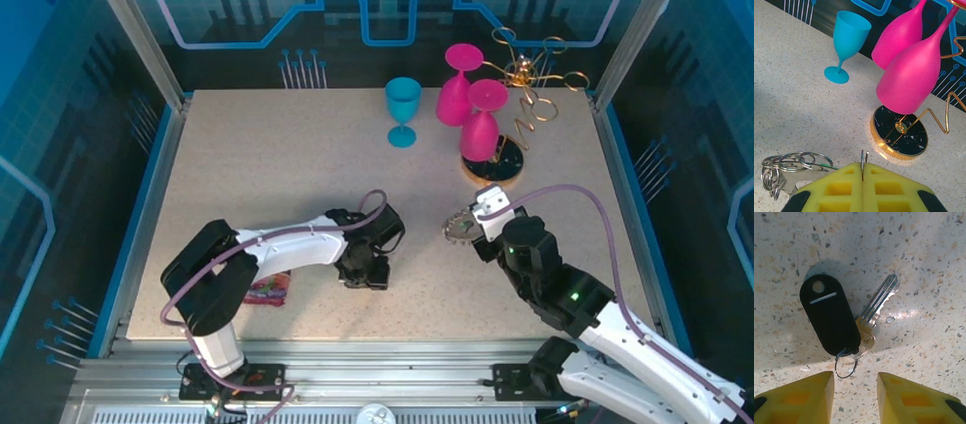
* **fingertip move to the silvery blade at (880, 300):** Right: 13 millimeters; up: 38 millimeters; forward: 21 millimeters.
